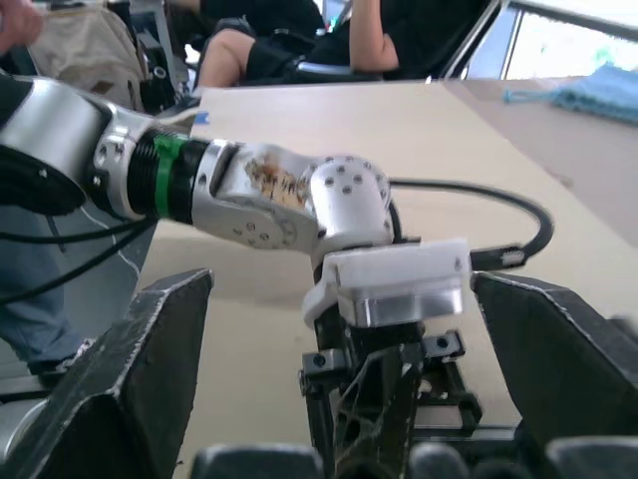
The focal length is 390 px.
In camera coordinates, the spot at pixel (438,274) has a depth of 143 millimetres.
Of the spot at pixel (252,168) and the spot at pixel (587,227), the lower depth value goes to the spot at pixel (252,168).
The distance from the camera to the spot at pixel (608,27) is 899 millimetres.
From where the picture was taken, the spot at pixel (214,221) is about 237 millimetres away.
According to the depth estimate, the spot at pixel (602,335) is 65 millimetres from the camera.
